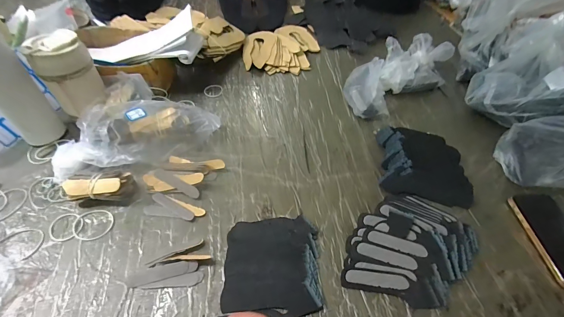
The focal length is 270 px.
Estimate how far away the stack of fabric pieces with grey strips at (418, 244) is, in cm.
39.3
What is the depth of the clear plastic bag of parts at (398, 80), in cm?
62.7
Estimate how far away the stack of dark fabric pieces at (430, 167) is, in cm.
49.4
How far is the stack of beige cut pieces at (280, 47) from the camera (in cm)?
73.7
